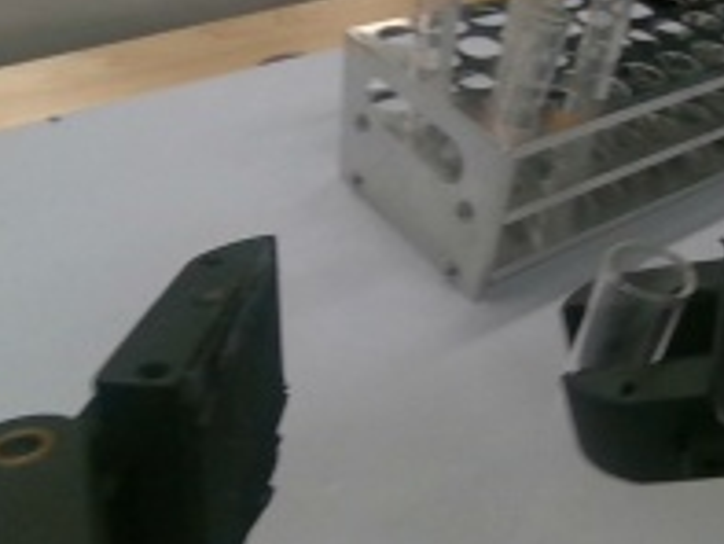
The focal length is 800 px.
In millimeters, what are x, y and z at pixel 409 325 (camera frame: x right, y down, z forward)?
(19, 21, 307)

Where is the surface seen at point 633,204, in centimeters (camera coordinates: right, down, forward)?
(12.2, -3.0, 34.9)

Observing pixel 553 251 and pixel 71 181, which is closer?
pixel 553 251

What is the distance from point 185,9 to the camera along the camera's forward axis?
2129mm

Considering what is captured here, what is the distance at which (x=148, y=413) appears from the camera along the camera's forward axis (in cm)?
7.4

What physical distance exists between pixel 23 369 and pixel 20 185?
0.111 m

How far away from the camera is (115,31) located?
2.006 m

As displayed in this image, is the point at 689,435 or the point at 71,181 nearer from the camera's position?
the point at 689,435

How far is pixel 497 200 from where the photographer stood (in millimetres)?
287

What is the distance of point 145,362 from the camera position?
7.7 centimetres

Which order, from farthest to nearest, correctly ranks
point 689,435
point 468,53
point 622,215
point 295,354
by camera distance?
1. point 622,215
2. point 468,53
3. point 295,354
4. point 689,435

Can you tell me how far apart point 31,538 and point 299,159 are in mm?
334

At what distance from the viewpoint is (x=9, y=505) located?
6.7 cm

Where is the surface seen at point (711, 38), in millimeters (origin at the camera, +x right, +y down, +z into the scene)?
(156, -104, 346)

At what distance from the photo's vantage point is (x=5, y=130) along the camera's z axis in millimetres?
391

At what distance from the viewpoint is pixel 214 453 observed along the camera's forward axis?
79 millimetres

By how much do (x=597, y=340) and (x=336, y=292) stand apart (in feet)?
0.608

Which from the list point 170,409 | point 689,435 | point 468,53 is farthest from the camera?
point 468,53

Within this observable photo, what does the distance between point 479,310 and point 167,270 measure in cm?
12.5

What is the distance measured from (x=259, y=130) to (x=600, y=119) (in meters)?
0.180

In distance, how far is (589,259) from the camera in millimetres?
343

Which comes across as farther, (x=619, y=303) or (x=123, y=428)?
(x=619, y=303)
